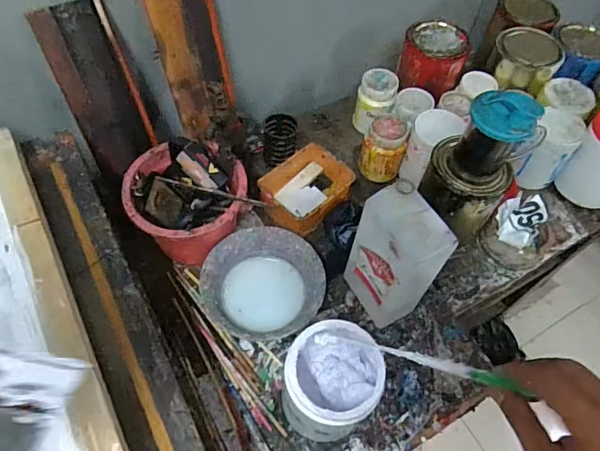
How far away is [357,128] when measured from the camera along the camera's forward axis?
0.799m

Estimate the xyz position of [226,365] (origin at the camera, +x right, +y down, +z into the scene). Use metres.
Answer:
(-0.093, 0.177, 0.579)

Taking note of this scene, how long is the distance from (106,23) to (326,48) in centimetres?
40.4

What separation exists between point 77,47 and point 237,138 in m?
0.228

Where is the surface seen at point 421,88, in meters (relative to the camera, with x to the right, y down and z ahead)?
(0.200, -0.225, 0.753)

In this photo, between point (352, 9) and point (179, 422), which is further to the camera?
point (352, 9)

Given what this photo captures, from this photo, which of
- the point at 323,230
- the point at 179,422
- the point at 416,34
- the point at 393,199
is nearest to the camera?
the point at 179,422

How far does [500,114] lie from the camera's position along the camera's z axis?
52.5 centimetres

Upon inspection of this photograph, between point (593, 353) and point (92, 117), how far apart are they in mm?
1708

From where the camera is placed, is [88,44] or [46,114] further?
[46,114]

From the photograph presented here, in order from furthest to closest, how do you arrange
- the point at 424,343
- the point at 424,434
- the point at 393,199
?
the point at 424,343, the point at 424,434, the point at 393,199

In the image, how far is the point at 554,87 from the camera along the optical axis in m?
0.753

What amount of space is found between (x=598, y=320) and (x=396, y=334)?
136.7cm

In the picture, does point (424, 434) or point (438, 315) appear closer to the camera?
point (424, 434)

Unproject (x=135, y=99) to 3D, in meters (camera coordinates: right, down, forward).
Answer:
(-0.234, -0.179, 0.648)

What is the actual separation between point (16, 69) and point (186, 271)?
14.11 inches

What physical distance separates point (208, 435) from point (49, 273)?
0.260 meters

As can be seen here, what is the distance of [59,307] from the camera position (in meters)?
0.420

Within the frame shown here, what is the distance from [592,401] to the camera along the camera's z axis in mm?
312

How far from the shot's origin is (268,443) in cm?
54.0

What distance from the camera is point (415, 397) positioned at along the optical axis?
1.886 feet

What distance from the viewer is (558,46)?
76.6 cm

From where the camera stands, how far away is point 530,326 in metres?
1.567
